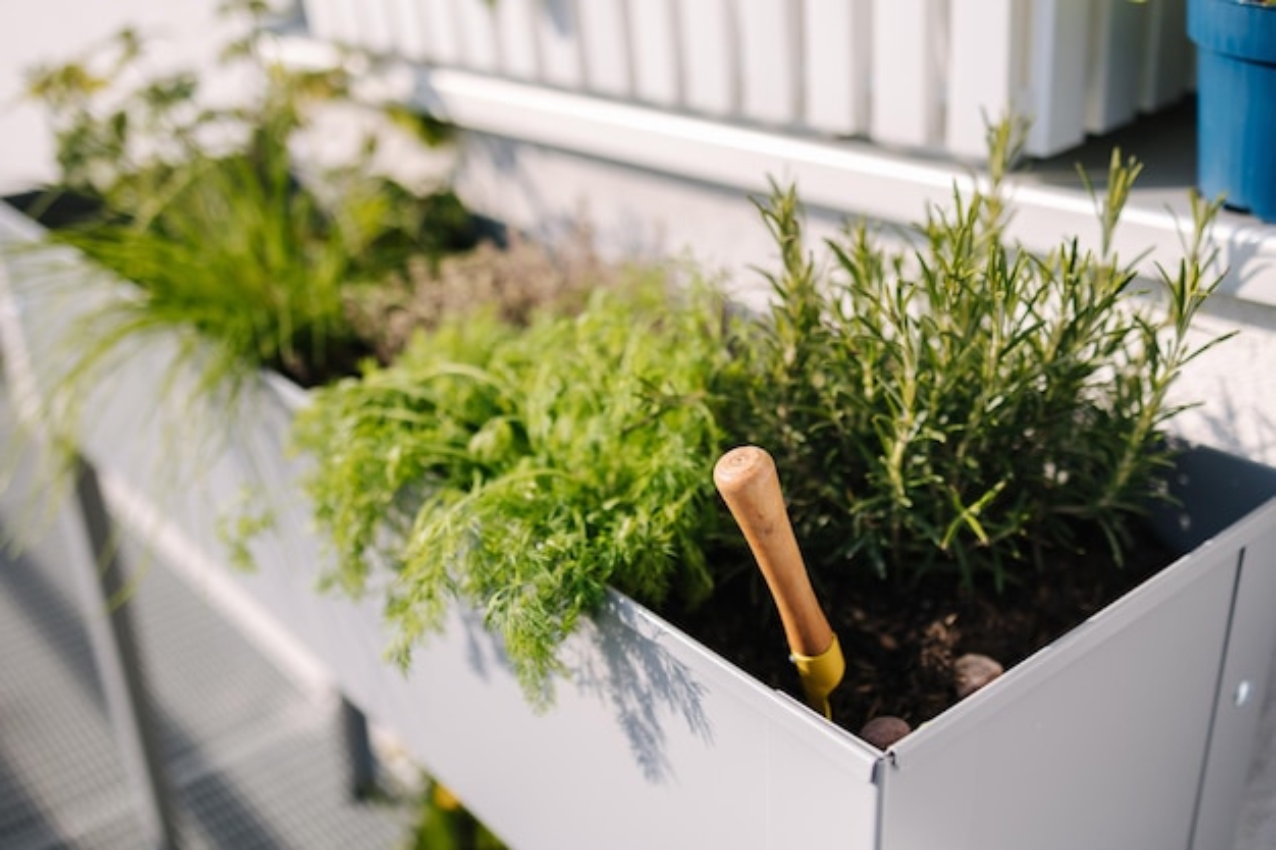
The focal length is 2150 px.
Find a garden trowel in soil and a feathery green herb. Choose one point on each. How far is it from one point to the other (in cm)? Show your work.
Garden trowel in soil: pixel (781, 567), depth ≈ 108.4 cm
Feathery green herb: pixel (528, 469), depth ≈ 123.4 cm
Difference in the image plane ≈ 14.3 cm
Depth difference = 123.4 - 108.4 = 15.0 cm
Distance = sqrt(difference in the image plane^2 + depth difference^2) = sqrt(14.3^2 + 15.0^2) = 20.7 cm
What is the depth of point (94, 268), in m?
1.615
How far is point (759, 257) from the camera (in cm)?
149.9
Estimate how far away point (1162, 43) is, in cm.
135.3
